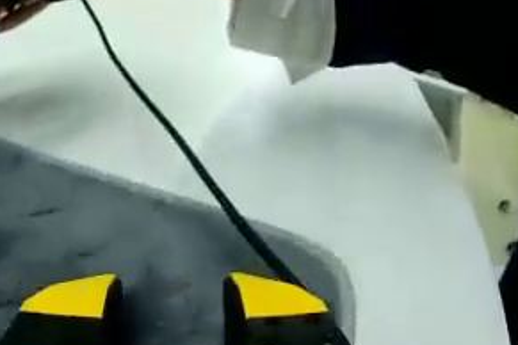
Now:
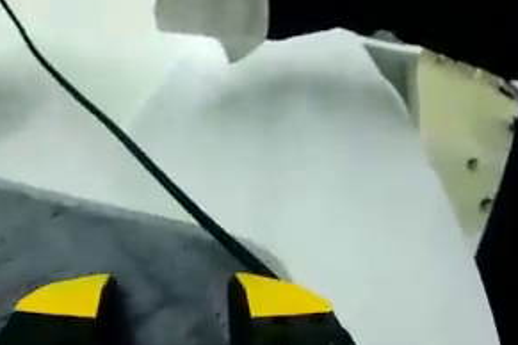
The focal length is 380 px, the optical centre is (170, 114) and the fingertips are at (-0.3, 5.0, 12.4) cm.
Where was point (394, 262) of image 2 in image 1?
[422, 284]
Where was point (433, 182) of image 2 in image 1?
[467, 211]
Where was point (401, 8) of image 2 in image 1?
[451, 44]
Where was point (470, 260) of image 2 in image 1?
[494, 286]
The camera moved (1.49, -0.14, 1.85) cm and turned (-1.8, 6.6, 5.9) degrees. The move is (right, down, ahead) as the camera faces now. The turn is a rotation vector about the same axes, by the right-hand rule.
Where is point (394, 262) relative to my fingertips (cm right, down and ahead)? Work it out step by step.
Match in image 1: (422, 284)
Lens distortion: too large to triangulate
Depth ~ 14.2 cm
Right of the camera ~ 10.3 cm
Down from the camera ~ 6.7 cm
Offset = (right, down, depth) - fingertips = (10.3, 6.7, 14.2) - (-0.3, 5.0, 12.4) = (10.6, 1.7, 1.8) cm
Between the fingers? no
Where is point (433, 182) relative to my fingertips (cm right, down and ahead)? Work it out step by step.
Match in image 1: (467, 211)
Lens distortion: too large to triangulate
Depth ~ 19.3 cm
Right of the camera ~ 16.5 cm
Down from the camera ~ 4.2 cm
Offset = (right, down, depth) - fingertips = (16.5, 4.2, 19.3) - (-0.3, 5.0, 12.4) = (16.8, -0.8, 6.9) cm
Between the fingers? no
